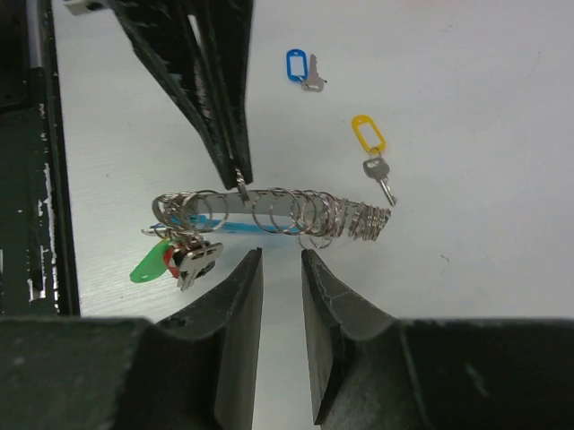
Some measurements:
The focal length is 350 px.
The 3D distance between the surface at 44,78 and the surface at 438,331 comes to 17 in.
The estimated depth of the surface at 487,196 from the camera is 14 in.
The distance between the lens and the surface at 44,78 is 14 in.
The surface at 355,73 is more remote from the camera than the surface at 438,331 by 14 in.
From the lens, the surface at 77,284 is about 11 in away.
